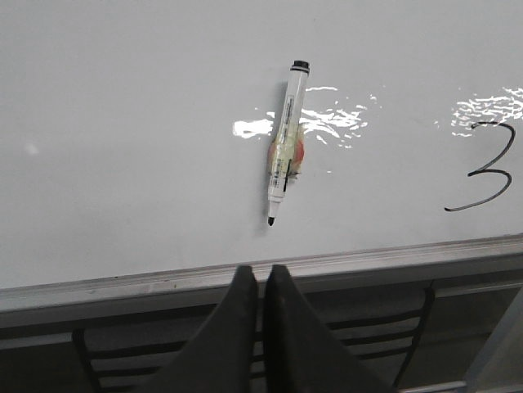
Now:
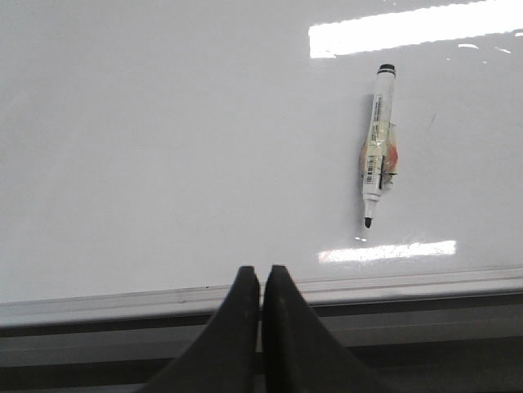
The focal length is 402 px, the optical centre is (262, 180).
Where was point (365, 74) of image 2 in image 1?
[279, 57]
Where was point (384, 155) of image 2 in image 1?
[290, 159]
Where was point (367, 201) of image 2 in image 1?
[271, 202]
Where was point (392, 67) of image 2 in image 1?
[306, 65]
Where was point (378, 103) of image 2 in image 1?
[289, 105]
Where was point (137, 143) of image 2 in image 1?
[22, 129]
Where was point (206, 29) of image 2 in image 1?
out of view
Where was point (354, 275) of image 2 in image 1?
[257, 261]
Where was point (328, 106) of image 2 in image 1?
[238, 93]
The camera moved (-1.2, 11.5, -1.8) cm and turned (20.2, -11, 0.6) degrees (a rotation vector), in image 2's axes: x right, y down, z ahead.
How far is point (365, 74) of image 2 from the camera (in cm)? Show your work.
Match in image 1: (279, 57)
Lens distortion: small
Corrected for the turn = (279, 57) rotated by (-20.2, 11, -0.6) degrees = (356, 201)
Shift in y = 201 - 74 = 127 px
Pixels from centre = 201 - 180 = 21 px
Depth = (focal length × move down - pixels from centre × move ahead) / shift = (402 × 11.5 - 21 × (-1.8)) / 127 = (4623 - (-37.8)) / 127 = 4660.8 / 127 = 36.7 cm
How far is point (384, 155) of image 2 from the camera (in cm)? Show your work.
Match in image 1: (290, 159)
Lens distortion: small
Corrected for the turn = (290, 159) rotated by (-20.2, 11, -0.6) degrees = (374, 306)
Shift in y = 306 - 155 = 151 px
Pixels from centre = 306 - 180 = 126 px
Depth = (focal length × move down - pixels from centre × move ahead) / shift = (402 × 11.5 - 126 × (-1.8)) / 151 = (4623 - (-226.8)) / 151 = 4849.8 / 151 = 32.1 cm
